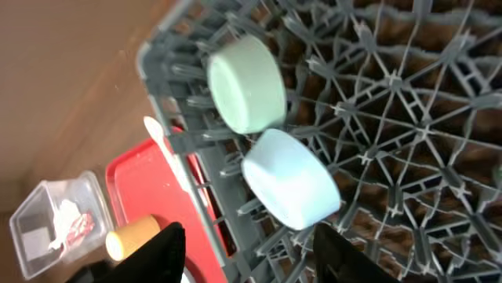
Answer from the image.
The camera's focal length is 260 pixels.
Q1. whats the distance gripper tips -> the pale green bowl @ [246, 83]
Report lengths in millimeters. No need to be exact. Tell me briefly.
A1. About 190 millimeters straight-line.

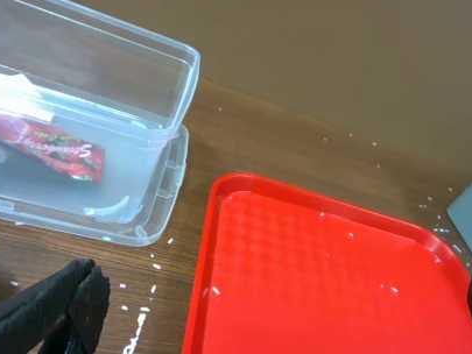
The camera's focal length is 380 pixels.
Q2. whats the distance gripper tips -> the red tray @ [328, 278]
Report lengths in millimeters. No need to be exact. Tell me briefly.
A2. About 269 millimeters straight-line.

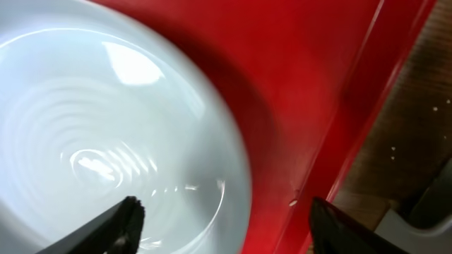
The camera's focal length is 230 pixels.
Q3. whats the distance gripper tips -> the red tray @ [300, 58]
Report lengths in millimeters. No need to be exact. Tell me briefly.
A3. About 88 millimeters straight-line.

